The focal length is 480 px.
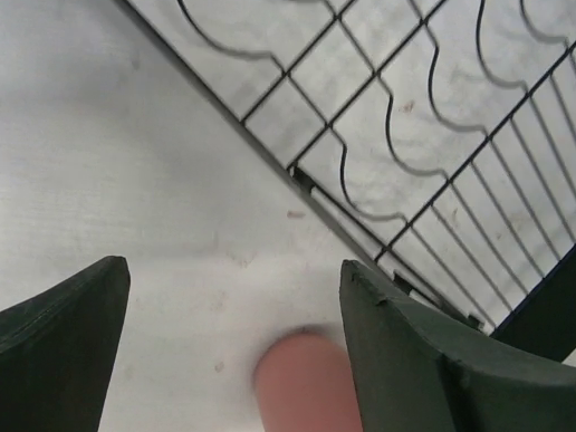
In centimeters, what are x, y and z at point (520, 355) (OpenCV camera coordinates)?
(3.8, 2.3, 8.1)

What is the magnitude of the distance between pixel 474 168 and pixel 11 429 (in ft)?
1.046

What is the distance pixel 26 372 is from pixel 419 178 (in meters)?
0.275

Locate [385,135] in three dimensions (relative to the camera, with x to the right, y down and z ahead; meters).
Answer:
(0.058, -0.048, 0.294)

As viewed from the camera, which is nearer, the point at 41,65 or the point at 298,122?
the point at 41,65

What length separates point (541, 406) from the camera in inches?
1.92

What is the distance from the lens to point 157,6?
21.0 centimetres

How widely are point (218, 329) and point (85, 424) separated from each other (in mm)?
186

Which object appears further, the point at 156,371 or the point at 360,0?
the point at 156,371

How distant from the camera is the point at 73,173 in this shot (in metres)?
0.221

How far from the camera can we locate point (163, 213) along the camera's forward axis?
25.0cm

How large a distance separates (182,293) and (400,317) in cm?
19.7

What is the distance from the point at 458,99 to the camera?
307 millimetres

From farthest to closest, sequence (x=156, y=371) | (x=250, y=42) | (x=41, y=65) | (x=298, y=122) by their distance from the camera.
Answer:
(x=156, y=371), (x=298, y=122), (x=250, y=42), (x=41, y=65)

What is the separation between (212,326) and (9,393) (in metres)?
0.220

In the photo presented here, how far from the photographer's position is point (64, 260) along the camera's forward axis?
0.771ft

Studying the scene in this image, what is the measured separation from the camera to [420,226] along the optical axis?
0.335 m

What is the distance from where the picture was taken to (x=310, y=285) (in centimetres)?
31.3

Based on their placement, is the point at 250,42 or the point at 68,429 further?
the point at 250,42

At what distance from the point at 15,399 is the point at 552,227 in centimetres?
41.2

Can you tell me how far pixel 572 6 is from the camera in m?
0.318

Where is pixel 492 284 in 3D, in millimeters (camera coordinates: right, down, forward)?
(161, 54, 395)

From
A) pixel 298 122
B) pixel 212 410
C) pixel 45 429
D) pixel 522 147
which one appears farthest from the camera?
pixel 522 147
